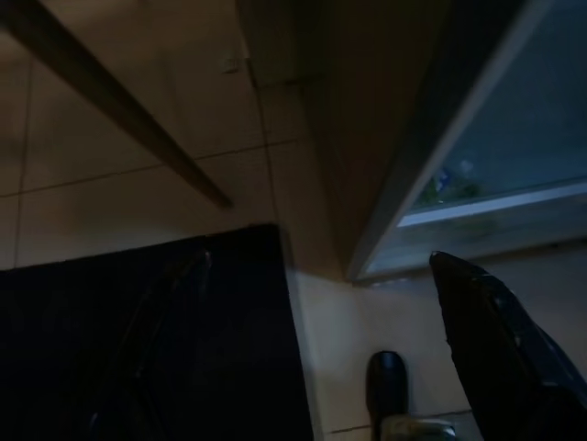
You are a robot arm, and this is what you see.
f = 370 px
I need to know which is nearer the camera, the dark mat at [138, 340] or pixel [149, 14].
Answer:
the dark mat at [138, 340]
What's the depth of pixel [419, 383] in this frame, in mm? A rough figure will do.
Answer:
637 mm
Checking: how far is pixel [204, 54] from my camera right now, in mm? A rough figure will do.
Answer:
865 mm
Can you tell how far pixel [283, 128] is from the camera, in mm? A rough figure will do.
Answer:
801 mm
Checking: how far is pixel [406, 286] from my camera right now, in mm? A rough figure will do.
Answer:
680 mm
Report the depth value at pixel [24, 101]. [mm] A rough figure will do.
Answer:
877 mm
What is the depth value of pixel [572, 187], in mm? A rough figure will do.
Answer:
434 mm
